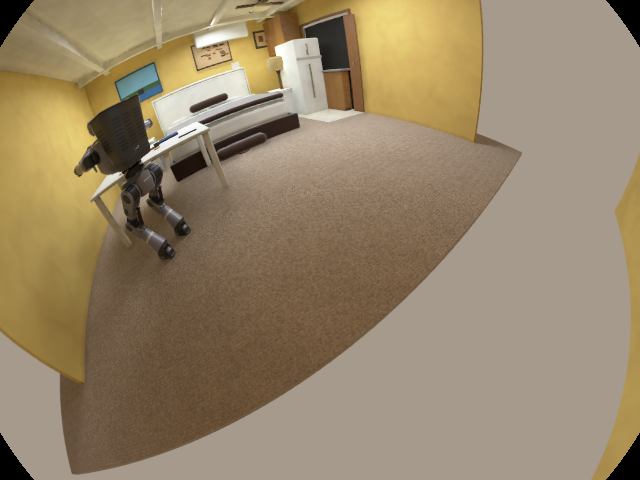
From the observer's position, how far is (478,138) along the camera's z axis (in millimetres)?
2637

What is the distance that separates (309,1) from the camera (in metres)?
2.844

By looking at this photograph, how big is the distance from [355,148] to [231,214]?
1.661 m

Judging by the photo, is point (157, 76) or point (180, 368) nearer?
point (180, 368)

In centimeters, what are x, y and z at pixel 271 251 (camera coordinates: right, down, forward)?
(-33.3, 7.9, 152.0)

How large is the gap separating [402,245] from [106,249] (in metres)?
3.312

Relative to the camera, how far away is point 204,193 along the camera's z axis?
2354 mm

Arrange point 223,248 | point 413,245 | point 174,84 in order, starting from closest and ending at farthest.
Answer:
point 413,245
point 223,248
point 174,84

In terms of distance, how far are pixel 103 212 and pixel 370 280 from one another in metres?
2.526

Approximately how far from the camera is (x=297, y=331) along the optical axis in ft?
3.551

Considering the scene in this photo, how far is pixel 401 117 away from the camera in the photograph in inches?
130.90

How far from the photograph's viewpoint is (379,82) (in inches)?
126.17

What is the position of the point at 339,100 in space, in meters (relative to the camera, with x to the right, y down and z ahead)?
(0.403, -2.884, 4.031)

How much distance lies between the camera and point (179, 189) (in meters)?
2.622

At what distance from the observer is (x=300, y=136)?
10.531 ft

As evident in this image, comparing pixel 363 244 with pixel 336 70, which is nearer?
pixel 363 244

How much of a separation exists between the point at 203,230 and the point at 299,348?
4.555 feet

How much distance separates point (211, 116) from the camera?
9.042 feet

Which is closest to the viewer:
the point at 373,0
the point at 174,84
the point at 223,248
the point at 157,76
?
the point at 223,248

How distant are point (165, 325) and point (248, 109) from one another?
3225 mm

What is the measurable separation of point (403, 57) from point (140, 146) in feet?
11.966

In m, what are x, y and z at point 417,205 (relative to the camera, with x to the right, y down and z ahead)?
(0.772, -0.273, 1.656)

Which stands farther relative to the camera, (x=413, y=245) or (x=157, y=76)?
(x=157, y=76)
